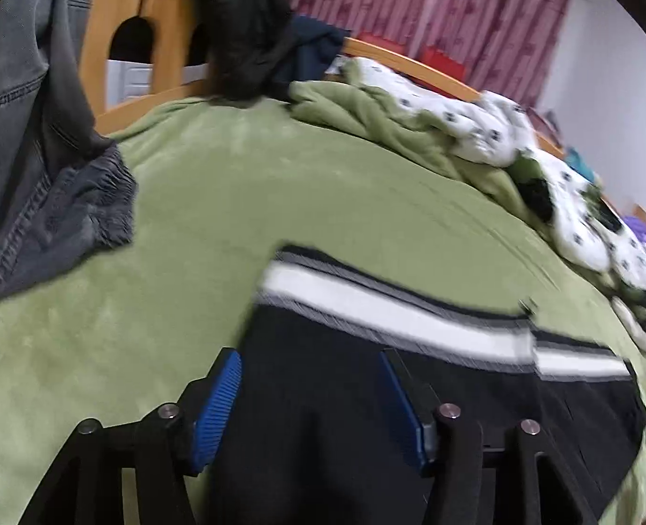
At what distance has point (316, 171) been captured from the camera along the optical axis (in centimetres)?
44.4

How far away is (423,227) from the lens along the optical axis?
411mm

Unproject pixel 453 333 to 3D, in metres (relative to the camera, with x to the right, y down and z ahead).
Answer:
(0.116, 0.061, 0.234)

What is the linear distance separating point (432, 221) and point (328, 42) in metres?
0.692

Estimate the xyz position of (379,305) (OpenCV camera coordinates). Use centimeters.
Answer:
(4.5, 3.4, 22.8)

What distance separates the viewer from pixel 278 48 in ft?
1.889

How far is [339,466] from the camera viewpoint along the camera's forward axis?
0.141 m

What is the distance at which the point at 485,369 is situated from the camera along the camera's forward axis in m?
0.217

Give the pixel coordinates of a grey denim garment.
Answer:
(25, 164)

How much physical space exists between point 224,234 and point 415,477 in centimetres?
26.7

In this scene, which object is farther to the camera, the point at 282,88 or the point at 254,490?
the point at 282,88

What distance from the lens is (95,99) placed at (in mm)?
278

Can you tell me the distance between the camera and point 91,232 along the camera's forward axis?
189mm

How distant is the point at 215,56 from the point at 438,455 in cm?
73.7

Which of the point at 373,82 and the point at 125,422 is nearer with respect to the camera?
the point at 125,422

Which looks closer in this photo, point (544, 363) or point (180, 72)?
point (544, 363)

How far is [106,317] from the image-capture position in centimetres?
16.9

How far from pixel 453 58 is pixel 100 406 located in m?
2.522
